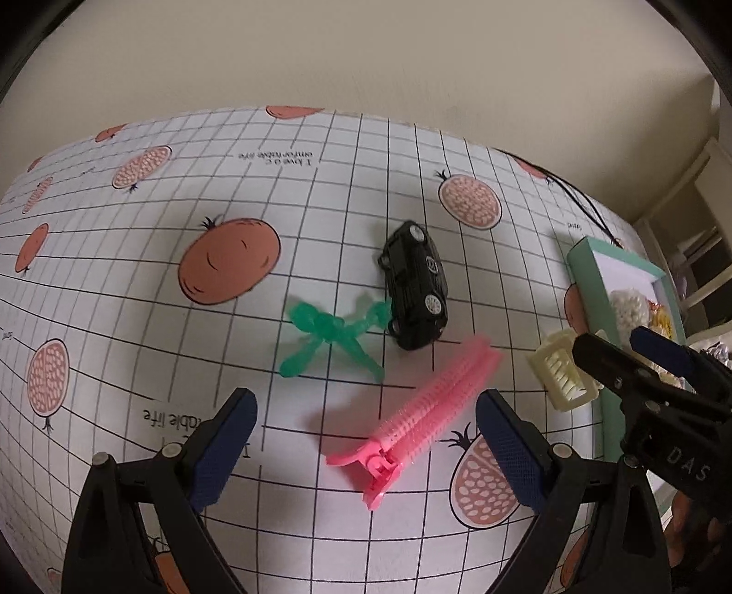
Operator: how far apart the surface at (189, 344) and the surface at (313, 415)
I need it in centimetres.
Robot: The direct distance between the surface at (189, 344) and the surface at (313, 415) works out to 8.1 centimeters.
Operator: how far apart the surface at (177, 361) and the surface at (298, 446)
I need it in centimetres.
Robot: The direct distance between the surface at (177, 361) and the surface at (298, 446) works out to 8.3 centimeters.
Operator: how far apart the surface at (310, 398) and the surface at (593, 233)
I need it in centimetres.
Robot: The direct distance between the surface at (310, 398) and the surface at (593, 233) works out to 35.4 centimeters.
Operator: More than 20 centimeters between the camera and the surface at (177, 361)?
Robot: no
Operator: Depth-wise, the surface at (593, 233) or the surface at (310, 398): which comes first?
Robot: Between the surface at (310, 398) and the surface at (593, 233), the nearer to the camera turns out to be the surface at (310, 398).
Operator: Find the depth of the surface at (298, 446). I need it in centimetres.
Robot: The range from the camera to the surface at (298, 446) is 12.4 centimeters.
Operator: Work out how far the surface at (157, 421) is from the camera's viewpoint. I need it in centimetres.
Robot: The surface at (157, 421) sits 11.3 centimeters from the camera.
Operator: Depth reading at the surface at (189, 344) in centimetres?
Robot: Along the camera's viewing axis, the surface at (189, 344) is 13.6 centimeters out.
